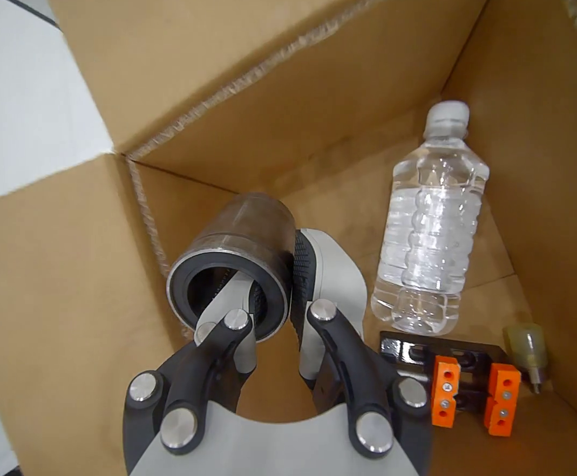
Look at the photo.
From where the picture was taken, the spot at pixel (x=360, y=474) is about 65mm away.
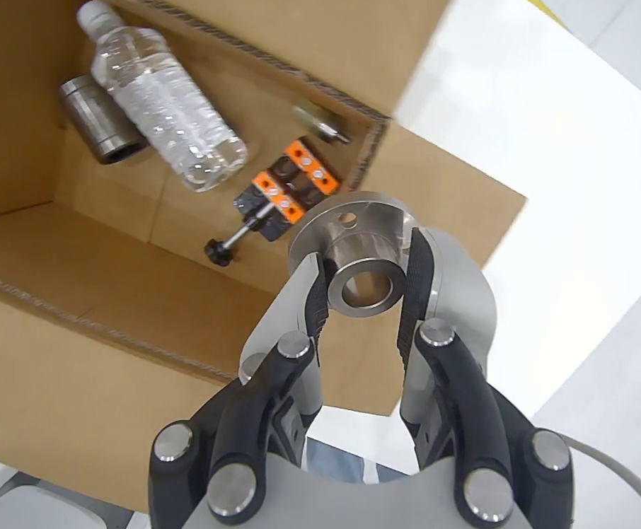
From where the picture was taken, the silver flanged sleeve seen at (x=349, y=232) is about 138mm away.
